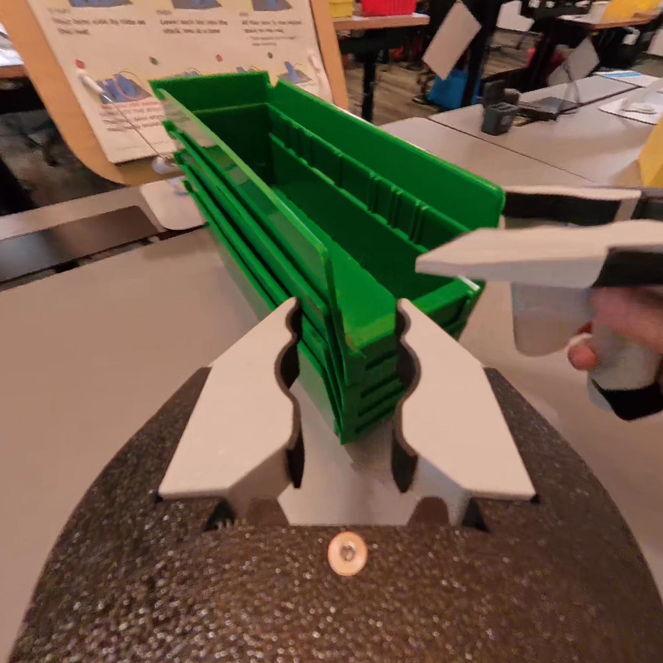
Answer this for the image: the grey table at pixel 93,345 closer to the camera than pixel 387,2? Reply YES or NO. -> YES
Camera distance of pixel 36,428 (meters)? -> Approx. 0.269 m
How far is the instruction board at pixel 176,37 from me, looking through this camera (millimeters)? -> Approx. 342 mm
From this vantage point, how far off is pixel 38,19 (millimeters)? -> Approx. 294 mm
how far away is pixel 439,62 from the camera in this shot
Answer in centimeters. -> Approx. 282.1 cm
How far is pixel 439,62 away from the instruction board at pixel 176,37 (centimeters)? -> Approx. 345.3 cm
